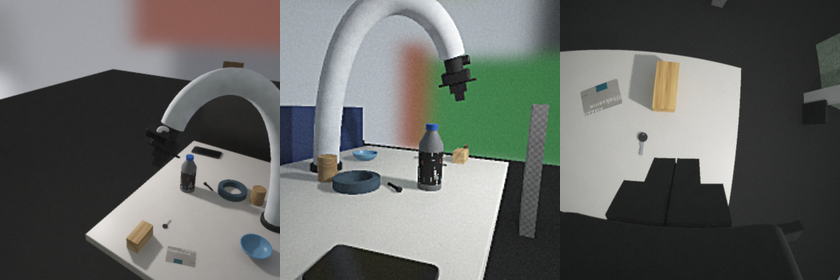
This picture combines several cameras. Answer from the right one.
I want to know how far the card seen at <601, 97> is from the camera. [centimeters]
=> 28.5 centimeters
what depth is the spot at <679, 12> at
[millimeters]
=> 1097 millimeters
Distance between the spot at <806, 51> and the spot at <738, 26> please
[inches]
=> 35.6 inches
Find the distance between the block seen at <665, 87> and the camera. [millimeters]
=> 276 millimeters
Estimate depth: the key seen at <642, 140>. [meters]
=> 0.306 meters
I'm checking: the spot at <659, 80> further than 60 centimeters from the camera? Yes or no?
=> no
